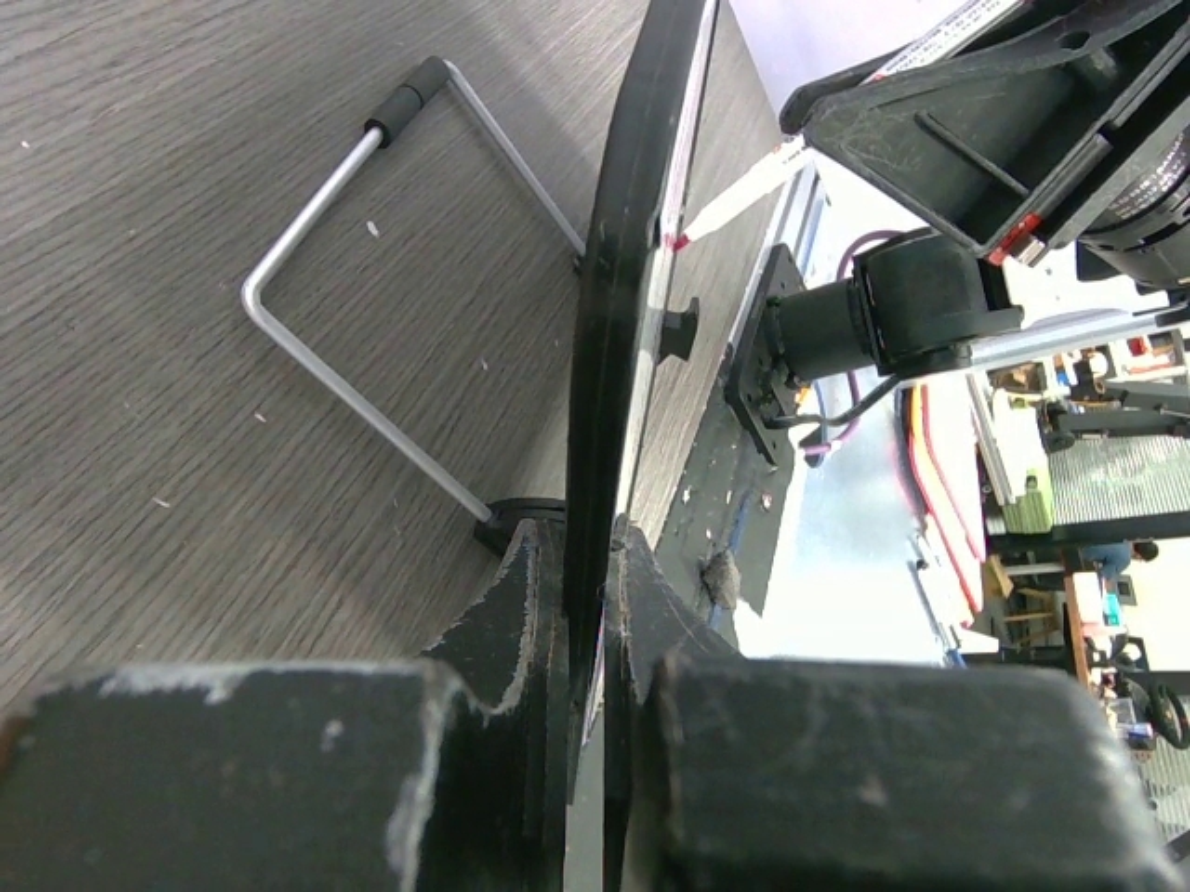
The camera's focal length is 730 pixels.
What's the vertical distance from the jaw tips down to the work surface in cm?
~9.2 centimeters
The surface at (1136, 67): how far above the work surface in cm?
~21.2 centimeters
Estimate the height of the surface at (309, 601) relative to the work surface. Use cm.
~0.0 centimeters
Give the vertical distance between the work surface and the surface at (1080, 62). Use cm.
~19.9 centimeters
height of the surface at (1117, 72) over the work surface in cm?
~20.8 centimeters
